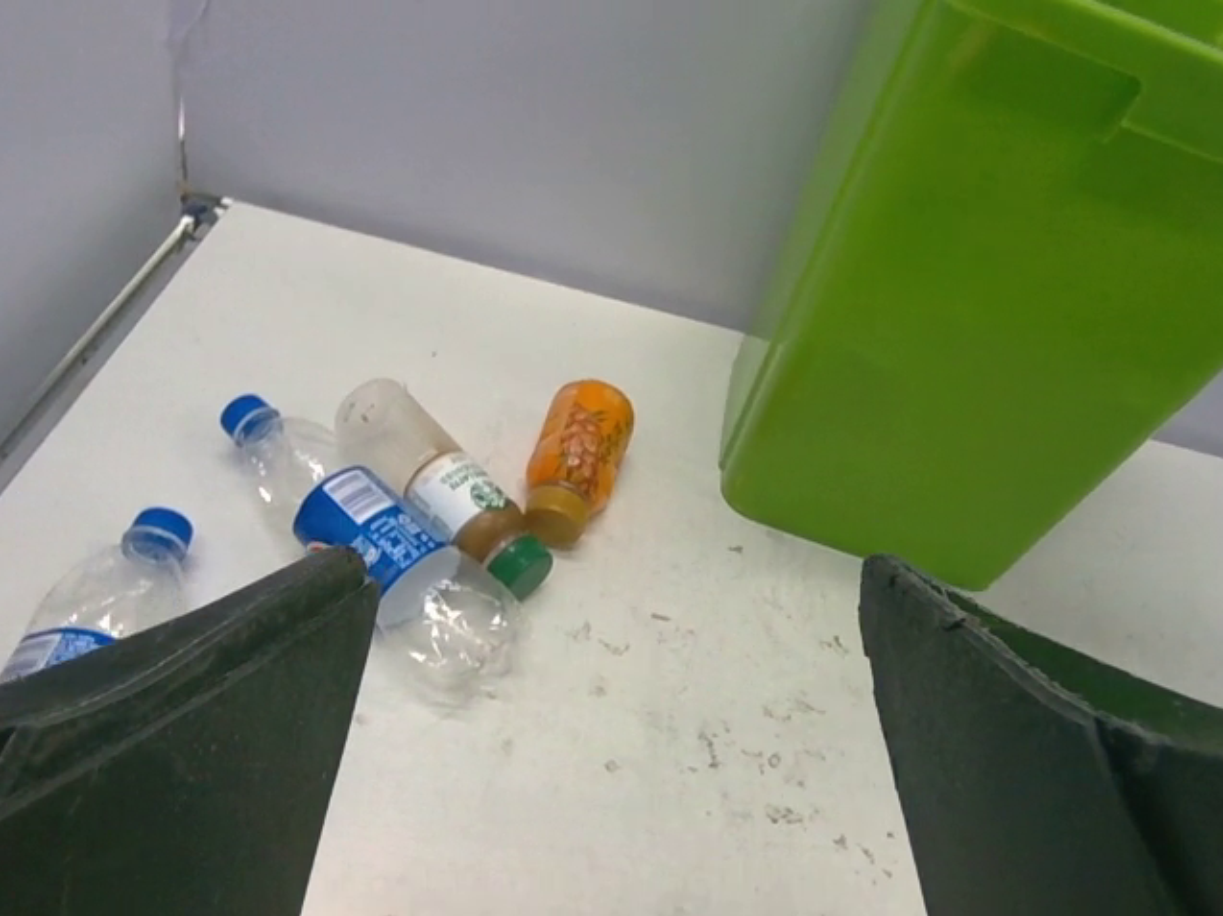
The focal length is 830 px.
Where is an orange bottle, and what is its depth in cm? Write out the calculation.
Position in the image: (586, 433)
Edges: (533, 449), (615, 477)
Apparent size = √((615 − 533)² + (477 − 449)²) = 87 px
True size ≈ 5.8 cm
Depth = focal length × true size ÷ apparent size = 830 × 5.8 ÷ 87 = 55.3 cm
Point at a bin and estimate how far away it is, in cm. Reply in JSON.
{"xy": [1104, 168], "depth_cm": 40.3}
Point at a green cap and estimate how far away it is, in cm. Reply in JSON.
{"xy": [523, 565], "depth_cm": 48.8}
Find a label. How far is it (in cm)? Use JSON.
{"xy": [455, 490], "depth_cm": 49.7}
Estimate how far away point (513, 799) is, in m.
0.428
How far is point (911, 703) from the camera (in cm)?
12.0
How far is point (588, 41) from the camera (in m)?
0.637
